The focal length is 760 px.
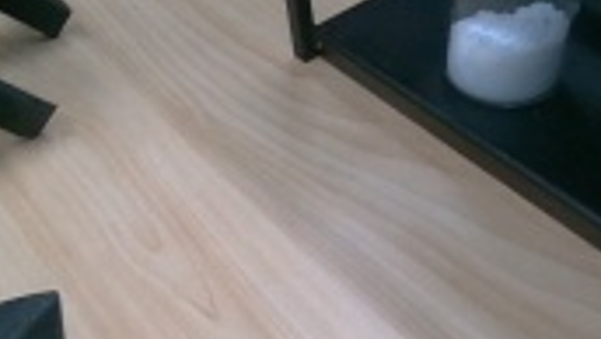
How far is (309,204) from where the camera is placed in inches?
12.82

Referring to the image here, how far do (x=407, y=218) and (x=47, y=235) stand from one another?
0.152 meters

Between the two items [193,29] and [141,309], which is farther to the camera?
[193,29]

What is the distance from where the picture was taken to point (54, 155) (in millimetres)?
366

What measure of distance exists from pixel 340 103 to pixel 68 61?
6.04 inches

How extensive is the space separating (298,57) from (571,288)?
0.625 ft

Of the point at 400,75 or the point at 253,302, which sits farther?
the point at 400,75

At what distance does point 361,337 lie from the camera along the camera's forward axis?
272 millimetres

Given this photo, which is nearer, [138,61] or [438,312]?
[438,312]

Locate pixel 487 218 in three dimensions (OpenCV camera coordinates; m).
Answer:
(0.077, 0.020, 0.309)

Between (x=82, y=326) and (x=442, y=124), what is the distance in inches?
6.82

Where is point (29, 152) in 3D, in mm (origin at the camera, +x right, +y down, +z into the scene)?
(-127, -7, 370)

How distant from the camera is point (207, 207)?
1.081ft

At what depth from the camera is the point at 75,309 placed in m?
0.295

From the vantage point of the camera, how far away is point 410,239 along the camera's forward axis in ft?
1.002

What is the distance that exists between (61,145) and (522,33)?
8.50 inches

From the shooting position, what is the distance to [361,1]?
1.367ft

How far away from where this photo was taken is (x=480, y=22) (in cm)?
31.9

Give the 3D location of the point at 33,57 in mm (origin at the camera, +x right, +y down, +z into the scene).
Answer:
(-143, -59, 428)

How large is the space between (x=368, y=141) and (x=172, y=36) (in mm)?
141

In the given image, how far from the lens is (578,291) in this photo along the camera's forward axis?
0.909ft
